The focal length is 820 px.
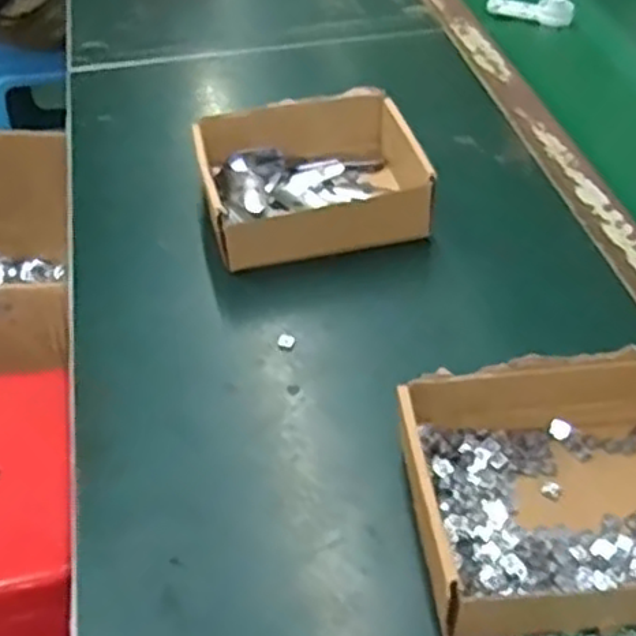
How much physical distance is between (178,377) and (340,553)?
0.17 meters

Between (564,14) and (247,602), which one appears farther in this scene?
(564,14)

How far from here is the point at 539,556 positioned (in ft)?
1.41

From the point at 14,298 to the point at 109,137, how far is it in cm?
54.6

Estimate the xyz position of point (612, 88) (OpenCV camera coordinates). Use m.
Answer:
(0.294, -0.229, 0.823)

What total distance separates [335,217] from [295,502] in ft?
0.74

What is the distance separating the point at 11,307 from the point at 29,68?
0.56 metres

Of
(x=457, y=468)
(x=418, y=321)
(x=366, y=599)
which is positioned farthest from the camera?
(x=418, y=321)

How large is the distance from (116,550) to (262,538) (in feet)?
0.27

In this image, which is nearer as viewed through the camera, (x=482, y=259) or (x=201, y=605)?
(x=201, y=605)

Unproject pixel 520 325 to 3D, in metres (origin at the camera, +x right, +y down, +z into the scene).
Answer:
(0.142, 0.005, 0.569)

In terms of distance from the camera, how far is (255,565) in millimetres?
444

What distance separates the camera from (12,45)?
151.1 cm

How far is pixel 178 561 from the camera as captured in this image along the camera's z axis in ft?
1.46

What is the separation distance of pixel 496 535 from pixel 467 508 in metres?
0.02

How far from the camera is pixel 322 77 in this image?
801 millimetres

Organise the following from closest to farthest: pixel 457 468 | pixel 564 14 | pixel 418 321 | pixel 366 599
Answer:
pixel 366 599 < pixel 457 468 < pixel 418 321 < pixel 564 14

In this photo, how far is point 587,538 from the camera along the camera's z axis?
17.32 inches

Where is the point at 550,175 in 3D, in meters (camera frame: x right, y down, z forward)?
(0.196, -0.120, 0.692)

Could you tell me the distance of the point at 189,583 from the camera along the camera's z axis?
437 millimetres

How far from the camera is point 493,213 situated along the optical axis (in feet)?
2.16

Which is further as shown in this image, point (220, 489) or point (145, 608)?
point (220, 489)

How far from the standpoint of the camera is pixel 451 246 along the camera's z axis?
2.085 feet
